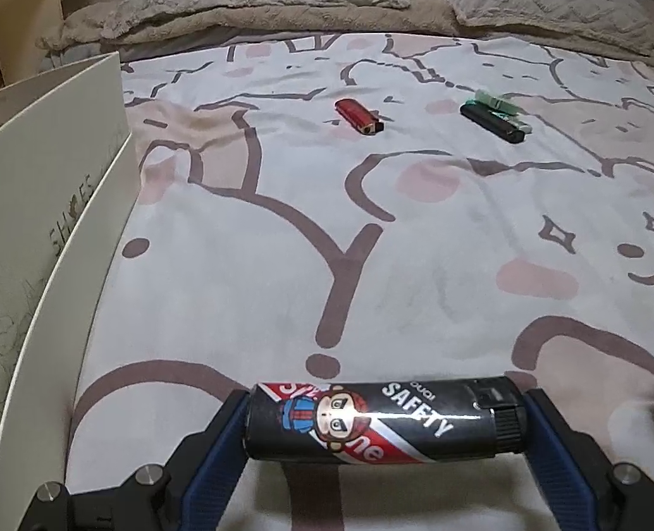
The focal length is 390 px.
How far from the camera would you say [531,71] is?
1.680 feet

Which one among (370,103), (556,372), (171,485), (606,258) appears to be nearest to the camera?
(171,485)

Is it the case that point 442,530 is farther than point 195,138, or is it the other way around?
point 195,138

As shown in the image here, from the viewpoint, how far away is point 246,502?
4.49 inches

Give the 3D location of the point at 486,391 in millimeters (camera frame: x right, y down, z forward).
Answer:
(45, 36, 100)

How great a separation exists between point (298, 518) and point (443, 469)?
0.052 metres

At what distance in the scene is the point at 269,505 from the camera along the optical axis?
113mm

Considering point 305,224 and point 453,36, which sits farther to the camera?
point 453,36

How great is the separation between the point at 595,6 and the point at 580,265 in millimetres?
1004

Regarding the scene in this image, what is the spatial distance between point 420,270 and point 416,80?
33.7 centimetres

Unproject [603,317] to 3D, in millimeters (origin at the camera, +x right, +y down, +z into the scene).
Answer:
(137, 24, 157)

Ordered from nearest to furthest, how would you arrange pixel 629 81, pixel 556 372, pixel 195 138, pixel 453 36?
pixel 556 372
pixel 195 138
pixel 629 81
pixel 453 36

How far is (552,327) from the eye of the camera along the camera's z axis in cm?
15.7

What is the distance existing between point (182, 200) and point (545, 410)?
25.3 cm

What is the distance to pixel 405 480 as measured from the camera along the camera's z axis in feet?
0.377

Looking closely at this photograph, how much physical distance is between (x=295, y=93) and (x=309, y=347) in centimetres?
34.7

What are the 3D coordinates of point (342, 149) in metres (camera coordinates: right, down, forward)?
(0.011, -0.093, 0.302)

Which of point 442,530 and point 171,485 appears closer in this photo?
point 171,485

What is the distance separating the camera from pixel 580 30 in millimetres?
687

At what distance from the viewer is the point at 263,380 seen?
0.153 metres

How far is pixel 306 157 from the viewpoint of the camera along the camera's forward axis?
0.296 metres

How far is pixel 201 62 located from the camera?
0.556 metres

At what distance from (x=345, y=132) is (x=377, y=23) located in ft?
1.783
